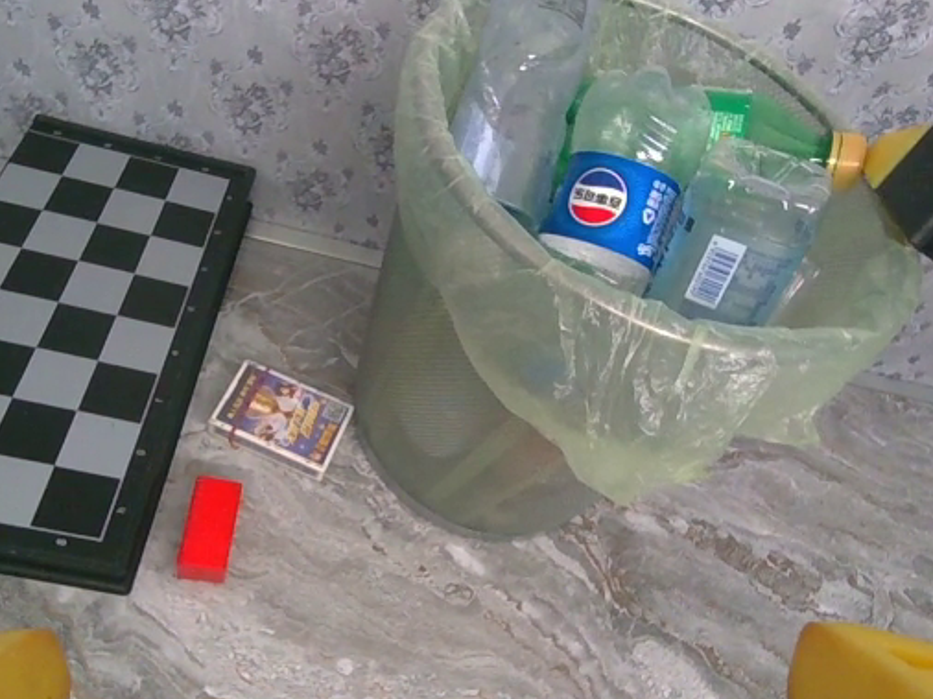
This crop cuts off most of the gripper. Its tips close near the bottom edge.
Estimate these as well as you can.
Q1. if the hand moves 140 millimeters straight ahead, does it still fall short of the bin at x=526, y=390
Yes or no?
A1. yes

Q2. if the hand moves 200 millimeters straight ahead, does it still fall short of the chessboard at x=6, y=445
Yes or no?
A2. yes

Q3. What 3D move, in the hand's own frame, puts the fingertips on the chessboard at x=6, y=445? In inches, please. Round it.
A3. Move 10 inches left, 6 inches down and 12 inches forward.

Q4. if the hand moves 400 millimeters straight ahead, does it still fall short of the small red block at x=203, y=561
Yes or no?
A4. no

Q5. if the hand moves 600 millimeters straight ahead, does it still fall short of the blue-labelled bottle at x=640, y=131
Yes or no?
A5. no

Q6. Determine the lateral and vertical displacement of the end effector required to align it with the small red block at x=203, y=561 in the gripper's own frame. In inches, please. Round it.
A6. You'd move 5 inches left and 8 inches down.

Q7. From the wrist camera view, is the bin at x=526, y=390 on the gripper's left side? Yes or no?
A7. no

